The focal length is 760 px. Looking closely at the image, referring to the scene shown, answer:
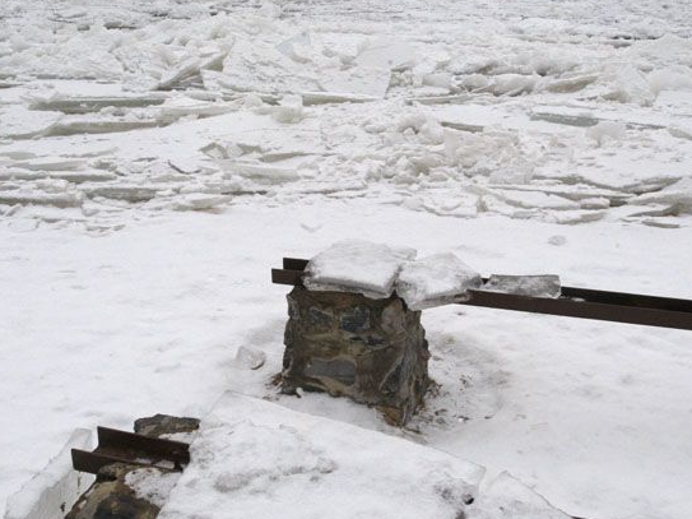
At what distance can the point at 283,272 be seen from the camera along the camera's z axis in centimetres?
263

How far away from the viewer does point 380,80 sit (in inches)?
271

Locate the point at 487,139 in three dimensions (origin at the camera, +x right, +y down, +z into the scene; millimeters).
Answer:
(999, -838, 5330)

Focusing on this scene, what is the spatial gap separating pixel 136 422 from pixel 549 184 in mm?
3320

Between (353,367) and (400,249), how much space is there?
1.73ft

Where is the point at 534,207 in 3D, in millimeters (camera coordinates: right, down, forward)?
(1117, -305, 4446)

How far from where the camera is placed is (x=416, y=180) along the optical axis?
16.1ft

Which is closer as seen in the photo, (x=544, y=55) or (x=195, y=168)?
(x=195, y=168)

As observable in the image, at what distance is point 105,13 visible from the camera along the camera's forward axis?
11.6 m

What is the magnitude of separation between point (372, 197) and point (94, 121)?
2.74 m

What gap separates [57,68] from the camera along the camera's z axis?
7.90 metres

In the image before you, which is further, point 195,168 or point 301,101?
point 301,101

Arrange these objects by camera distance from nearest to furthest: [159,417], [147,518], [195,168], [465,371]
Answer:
1. [147,518]
2. [159,417]
3. [465,371]
4. [195,168]

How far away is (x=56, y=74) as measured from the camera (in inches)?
306

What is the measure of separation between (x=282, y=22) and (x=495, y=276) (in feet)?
23.7

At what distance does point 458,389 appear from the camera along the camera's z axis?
2.80m

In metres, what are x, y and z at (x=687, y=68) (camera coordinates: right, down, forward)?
(3.22, -1.79, 7.08)

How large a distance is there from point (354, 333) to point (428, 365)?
51cm

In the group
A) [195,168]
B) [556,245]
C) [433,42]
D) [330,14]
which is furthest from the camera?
[330,14]

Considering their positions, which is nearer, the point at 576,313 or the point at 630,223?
the point at 576,313

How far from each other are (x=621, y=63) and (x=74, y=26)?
709 cm

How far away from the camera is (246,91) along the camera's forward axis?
6.89 m

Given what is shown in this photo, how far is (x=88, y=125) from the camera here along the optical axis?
6131 mm
